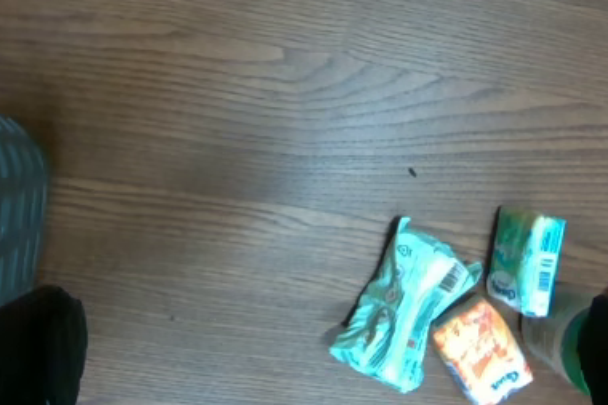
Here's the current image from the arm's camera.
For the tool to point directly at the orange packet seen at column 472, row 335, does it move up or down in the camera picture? To be aimed dead at the orange packet seen at column 472, row 335, I should move in my camera view down.
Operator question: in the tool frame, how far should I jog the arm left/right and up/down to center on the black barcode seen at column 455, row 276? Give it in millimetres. The in-plane displacement from the gripper axis to the black barcode seen at column 455, row 276 amounts to 100 mm to the right and 204 mm down.
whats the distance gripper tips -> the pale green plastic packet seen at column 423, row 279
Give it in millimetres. The distance separating the pale green plastic packet seen at column 423, row 279 from the fingertips is 319 mm.
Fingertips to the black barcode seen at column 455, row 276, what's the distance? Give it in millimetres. The black barcode seen at column 455, row 276 sits 333 mm from the gripper's fingertips.
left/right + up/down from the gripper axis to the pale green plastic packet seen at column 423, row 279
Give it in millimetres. The alignment correction needed for the pale green plastic packet seen at column 423, row 279 in gripper coordinates is 73 mm to the right and 201 mm down.
